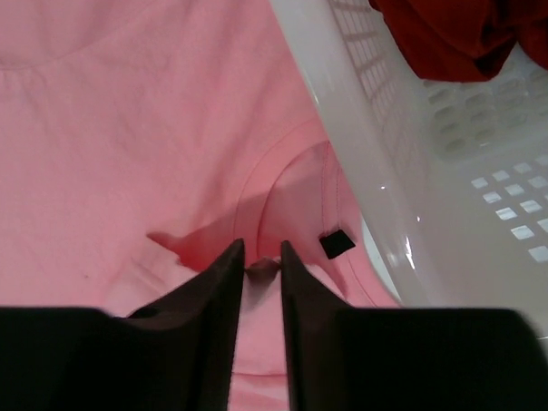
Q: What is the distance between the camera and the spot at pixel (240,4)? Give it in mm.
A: approx. 189 mm
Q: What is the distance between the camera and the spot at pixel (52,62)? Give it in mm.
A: approx. 216 mm
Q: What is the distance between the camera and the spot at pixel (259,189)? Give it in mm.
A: approx. 224 mm
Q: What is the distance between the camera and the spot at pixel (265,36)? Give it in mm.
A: approx. 193 mm
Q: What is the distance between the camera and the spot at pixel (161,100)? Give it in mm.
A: approx. 214 mm
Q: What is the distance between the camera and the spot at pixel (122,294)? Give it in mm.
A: approx. 269 mm
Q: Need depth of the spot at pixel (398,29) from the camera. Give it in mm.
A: approx. 144 mm
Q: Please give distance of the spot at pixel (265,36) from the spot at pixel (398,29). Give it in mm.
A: approx. 77 mm
